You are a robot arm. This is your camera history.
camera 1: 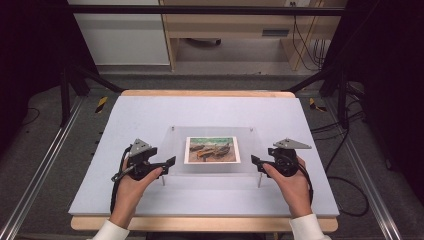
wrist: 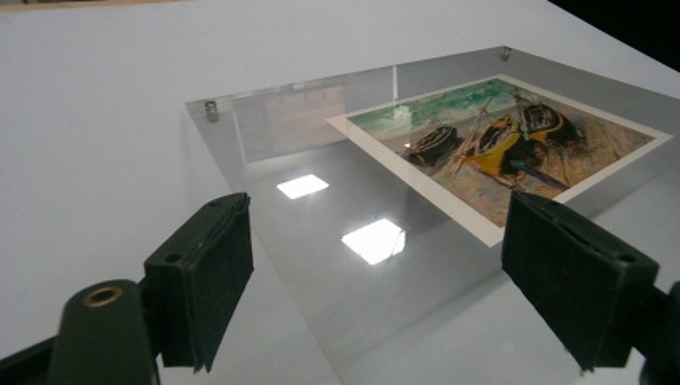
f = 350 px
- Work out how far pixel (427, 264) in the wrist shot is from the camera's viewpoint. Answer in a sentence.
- Its depth is about 19.4 cm.
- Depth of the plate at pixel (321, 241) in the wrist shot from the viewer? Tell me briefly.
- Estimated at 19.3 cm.
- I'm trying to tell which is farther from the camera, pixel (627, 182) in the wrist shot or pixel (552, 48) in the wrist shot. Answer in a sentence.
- It would be pixel (552, 48) in the wrist shot.
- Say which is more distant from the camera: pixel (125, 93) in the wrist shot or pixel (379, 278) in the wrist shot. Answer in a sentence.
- Pixel (125, 93) in the wrist shot is farther.
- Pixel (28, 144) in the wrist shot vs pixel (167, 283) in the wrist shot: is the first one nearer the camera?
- No.
